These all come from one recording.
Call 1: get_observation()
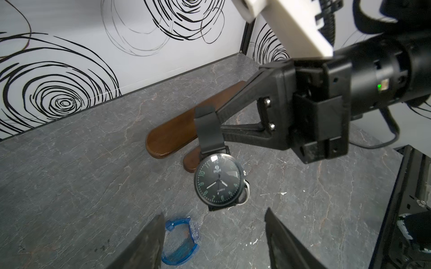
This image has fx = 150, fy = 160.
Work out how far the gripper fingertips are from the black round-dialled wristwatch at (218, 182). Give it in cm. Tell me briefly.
roughly 2.5 cm
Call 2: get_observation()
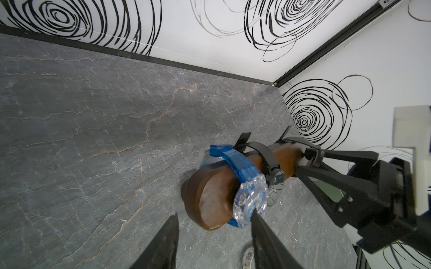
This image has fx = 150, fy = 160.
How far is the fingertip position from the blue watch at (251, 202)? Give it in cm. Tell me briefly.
3.8 cm from the fingertips.
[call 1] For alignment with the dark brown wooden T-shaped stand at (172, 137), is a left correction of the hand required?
Yes.
